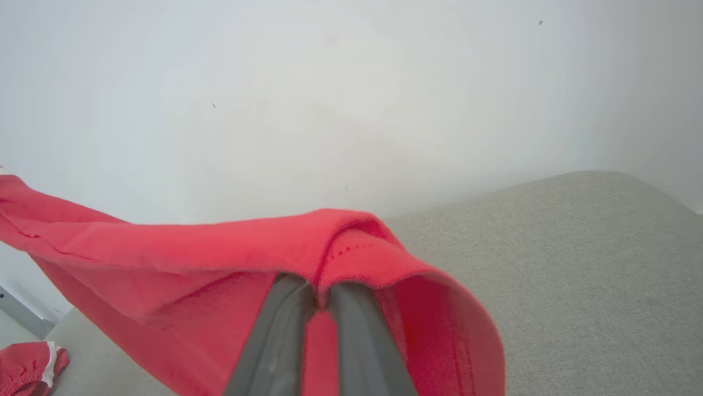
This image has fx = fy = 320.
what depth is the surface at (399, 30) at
The estimated depth of the surface at (399, 30) from the camera is 50 cm.
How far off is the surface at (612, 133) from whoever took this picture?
Along the camera's viewing axis, the surface at (612, 133) is 58 cm out.
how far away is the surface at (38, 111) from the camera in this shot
The camera is separated from the surface at (38, 111) by 57 cm.
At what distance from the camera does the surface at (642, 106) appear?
The distance between the lens and the surface at (642, 106) is 56 cm.
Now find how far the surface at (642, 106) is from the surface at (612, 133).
The surface at (642, 106) lies at a distance from the surface at (612, 133) of about 6 cm.
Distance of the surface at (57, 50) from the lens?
The z-distance from the camera to the surface at (57, 50) is 51 cm.
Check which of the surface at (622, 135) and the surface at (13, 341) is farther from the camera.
Of the surface at (622, 135) and the surface at (13, 341), the one farther from the camera is the surface at (13, 341).
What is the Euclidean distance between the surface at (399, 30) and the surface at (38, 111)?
The surface at (38, 111) lies at a distance from the surface at (399, 30) of about 72 cm.
